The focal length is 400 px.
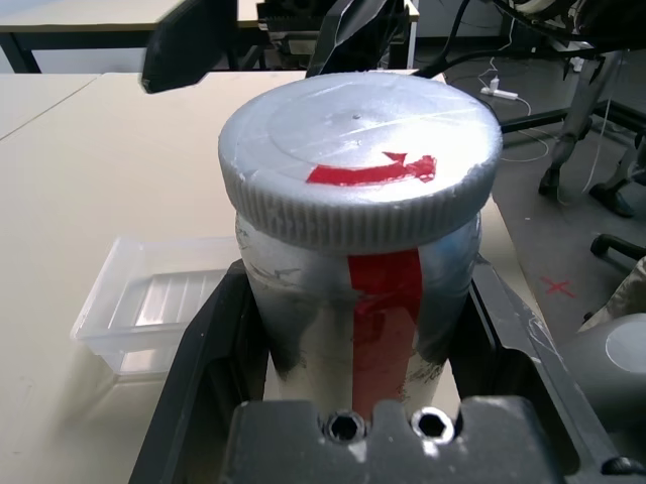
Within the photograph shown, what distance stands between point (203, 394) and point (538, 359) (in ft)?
0.206

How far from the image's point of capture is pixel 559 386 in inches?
2.68

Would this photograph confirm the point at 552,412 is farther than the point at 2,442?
No

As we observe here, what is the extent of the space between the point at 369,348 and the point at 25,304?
29.2 centimetres

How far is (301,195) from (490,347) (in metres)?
0.049

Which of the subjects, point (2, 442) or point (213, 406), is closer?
point (213, 406)

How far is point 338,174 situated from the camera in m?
0.066

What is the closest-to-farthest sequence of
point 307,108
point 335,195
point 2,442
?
point 335,195 → point 307,108 → point 2,442

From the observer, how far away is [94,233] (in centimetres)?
33.7

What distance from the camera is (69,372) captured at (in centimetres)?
23.4

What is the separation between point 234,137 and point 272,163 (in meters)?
0.013

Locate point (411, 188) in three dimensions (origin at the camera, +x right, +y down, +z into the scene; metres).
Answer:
(0.014, -0.009, 0.062)

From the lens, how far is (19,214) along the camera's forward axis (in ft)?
1.162

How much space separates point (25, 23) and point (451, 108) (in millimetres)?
1581

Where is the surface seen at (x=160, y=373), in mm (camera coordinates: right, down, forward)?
(-96, 76, 233)

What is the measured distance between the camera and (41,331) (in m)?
0.257

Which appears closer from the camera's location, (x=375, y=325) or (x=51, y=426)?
(x=375, y=325)

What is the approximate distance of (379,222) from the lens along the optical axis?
61 mm

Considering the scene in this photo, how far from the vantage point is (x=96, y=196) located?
382 millimetres

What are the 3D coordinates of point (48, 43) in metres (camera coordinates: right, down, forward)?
(-0.871, -0.638, 1.246)

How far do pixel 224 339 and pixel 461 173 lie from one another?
0.056 meters

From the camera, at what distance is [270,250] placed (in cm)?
7.3

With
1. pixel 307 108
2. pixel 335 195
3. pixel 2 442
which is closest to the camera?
pixel 335 195
